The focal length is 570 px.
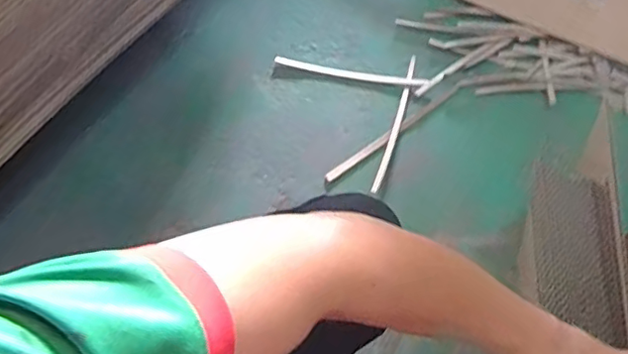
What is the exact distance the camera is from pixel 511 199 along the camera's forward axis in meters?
0.912

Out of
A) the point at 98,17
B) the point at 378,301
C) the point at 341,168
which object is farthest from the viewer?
the point at 341,168

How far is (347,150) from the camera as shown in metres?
0.961

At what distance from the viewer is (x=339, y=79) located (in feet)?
3.402

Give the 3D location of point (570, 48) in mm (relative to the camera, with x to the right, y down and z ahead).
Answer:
(478, -240, 993)

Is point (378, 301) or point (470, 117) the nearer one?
point (378, 301)

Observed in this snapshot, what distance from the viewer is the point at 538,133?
0.950 m

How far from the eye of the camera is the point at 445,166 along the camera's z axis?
3.100 feet

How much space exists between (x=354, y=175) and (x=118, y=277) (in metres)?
0.693

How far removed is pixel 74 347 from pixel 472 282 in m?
0.255

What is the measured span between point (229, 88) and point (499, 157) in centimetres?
48.5

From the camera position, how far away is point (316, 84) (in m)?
1.032

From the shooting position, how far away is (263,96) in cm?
101.9

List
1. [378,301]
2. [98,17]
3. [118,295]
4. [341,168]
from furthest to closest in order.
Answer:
1. [341,168]
2. [98,17]
3. [378,301]
4. [118,295]

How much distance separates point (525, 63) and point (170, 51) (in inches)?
24.74

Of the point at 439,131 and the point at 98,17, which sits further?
the point at 439,131

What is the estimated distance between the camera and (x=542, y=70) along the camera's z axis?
98.2 centimetres

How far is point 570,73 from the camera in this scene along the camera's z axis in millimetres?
970

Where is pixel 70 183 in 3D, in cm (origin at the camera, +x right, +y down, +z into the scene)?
(-36.0, 0.7, 91.7)

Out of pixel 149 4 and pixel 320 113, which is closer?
pixel 149 4

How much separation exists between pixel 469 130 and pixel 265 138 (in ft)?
1.156

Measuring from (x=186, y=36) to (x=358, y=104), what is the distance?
31.5 cm

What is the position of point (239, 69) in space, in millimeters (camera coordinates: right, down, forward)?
(-131, -191, 1026)
